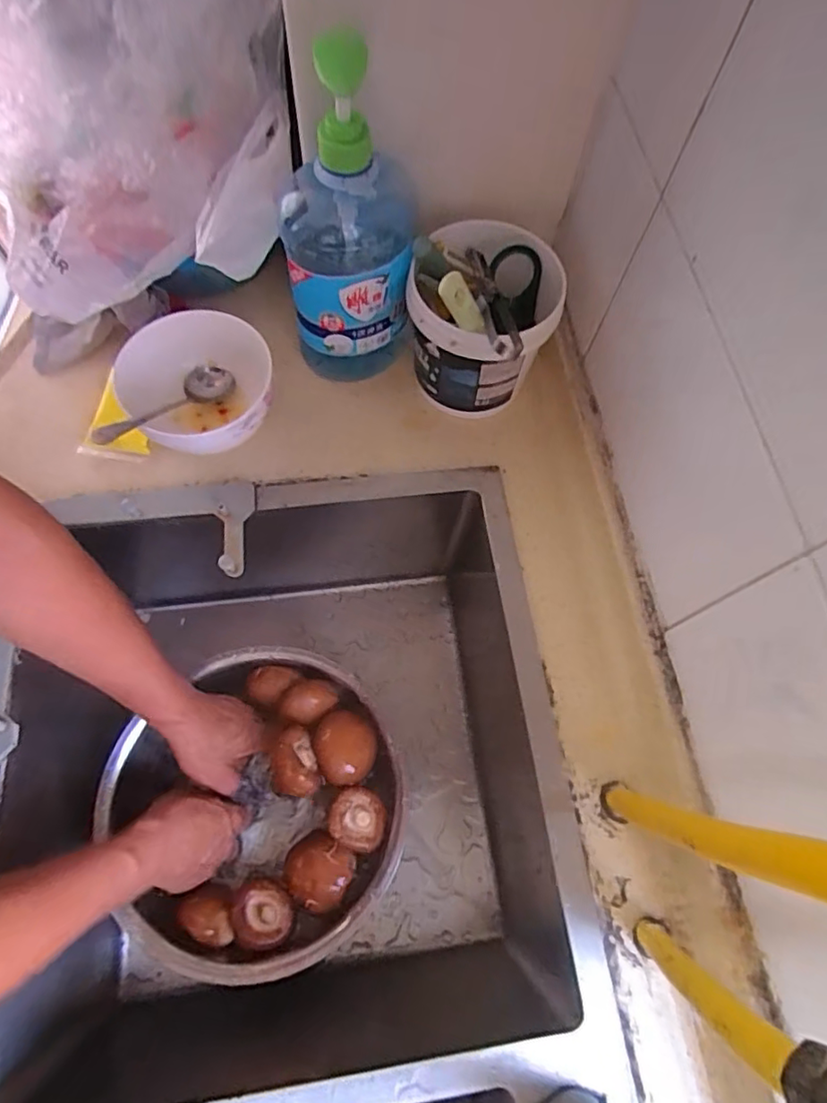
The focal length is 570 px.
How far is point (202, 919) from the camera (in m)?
0.482
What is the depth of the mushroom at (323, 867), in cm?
52.0
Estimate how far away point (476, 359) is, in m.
0.439
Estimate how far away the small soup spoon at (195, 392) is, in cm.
48.1
